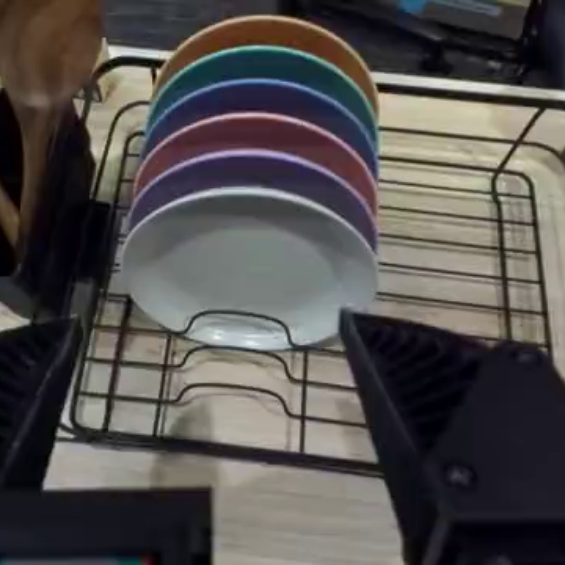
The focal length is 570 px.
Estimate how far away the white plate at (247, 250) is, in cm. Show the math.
True size ≈ 17.0 cm
Opposite edges: (123, 268), (375, 268)
Apparent size = 375 − 123 = 252 px
Distance from the camera = focal length × true size ÷ apparent size = 570 × 17.0 ÷ 252 = 38.5 cm
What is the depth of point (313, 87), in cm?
37.0
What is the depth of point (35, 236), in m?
0.386
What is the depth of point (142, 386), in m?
0.453
